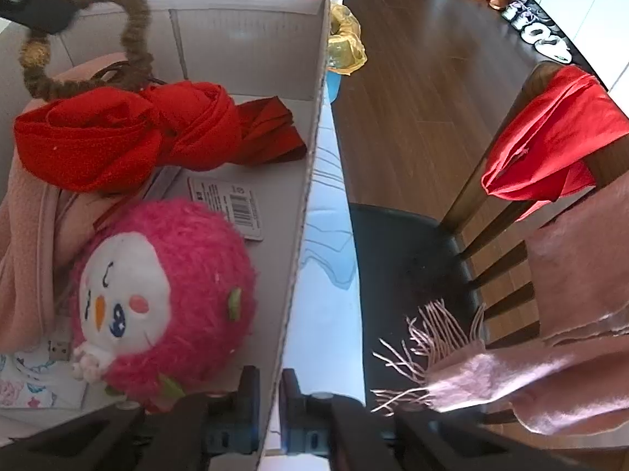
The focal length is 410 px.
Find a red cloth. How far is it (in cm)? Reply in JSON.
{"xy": [126, 136], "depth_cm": 16.3}
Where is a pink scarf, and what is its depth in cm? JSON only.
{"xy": [607, 290], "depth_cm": 30.8}
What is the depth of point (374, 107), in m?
1.289
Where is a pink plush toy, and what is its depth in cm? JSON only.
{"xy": [164, 295], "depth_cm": 15.2}
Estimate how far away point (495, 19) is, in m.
1.621
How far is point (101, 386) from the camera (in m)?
0.214
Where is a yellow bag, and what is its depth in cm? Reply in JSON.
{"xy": [343, 43], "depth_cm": 100.6}
